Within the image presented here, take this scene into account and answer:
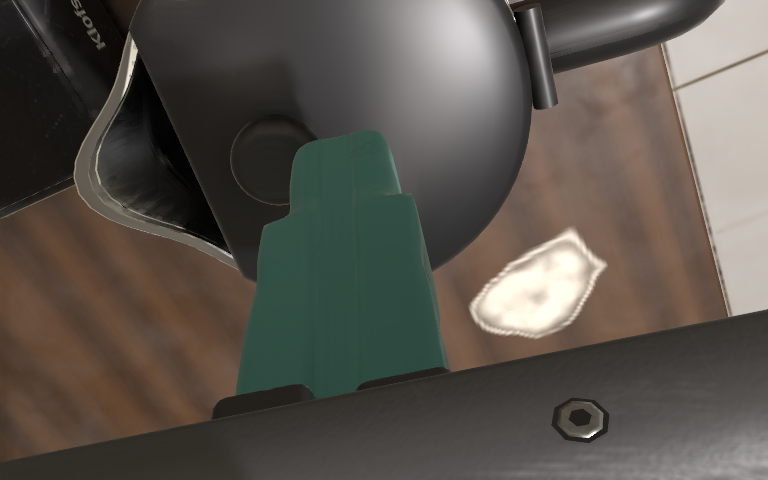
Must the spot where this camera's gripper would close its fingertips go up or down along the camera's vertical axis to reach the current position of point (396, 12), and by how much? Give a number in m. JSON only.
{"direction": "up", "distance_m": 0.045}

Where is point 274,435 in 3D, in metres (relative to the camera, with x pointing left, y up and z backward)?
(0.010, -0.019, -0.065)

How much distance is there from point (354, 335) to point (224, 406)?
2.0 cm

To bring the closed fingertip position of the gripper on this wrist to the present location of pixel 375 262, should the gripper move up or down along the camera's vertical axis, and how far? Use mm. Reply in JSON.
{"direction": "down", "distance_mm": 18}

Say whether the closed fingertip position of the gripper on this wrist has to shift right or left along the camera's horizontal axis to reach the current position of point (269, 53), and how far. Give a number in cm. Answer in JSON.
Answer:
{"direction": "left", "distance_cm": 2.3}

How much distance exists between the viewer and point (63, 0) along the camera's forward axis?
333 millimetres

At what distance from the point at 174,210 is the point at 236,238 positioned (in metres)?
0.03

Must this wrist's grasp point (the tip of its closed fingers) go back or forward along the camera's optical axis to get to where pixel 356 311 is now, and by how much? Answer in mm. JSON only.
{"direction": "back", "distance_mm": 55}

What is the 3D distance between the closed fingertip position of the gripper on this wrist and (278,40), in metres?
0.05

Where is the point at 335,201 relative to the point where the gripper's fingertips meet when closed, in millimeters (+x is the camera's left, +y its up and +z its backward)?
(1, -7, 28)

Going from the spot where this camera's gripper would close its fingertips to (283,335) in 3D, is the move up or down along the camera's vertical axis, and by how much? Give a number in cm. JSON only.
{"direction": "down", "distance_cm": 2.8}

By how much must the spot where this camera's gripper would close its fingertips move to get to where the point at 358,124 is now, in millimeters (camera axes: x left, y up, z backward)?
(-1, 18, -39)

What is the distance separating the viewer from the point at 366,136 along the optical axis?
141 mm

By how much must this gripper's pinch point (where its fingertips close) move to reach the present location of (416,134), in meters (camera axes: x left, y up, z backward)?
(-0.017, 0.015, -0.041)

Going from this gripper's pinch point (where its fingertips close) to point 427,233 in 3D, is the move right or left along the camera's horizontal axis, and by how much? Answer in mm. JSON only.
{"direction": "right", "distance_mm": 21}

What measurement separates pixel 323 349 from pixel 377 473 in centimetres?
3.5

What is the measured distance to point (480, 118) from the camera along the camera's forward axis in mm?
193

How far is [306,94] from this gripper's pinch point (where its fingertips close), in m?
0.04

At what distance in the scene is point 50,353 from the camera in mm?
473

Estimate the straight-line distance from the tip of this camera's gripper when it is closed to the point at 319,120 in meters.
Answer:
0.04
